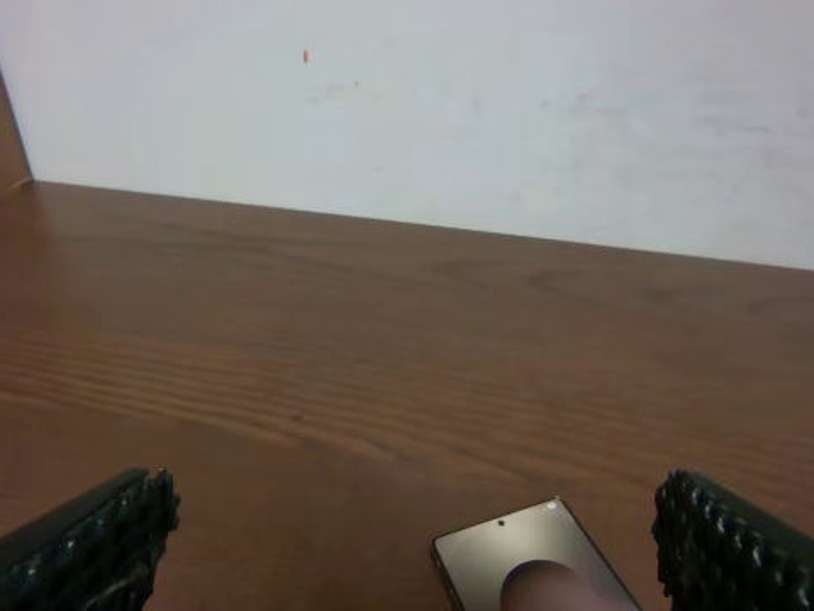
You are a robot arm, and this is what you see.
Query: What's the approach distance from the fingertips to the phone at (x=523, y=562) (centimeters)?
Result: 11.2
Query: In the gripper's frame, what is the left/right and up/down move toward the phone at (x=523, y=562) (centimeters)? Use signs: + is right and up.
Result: (5.2, -15.4)
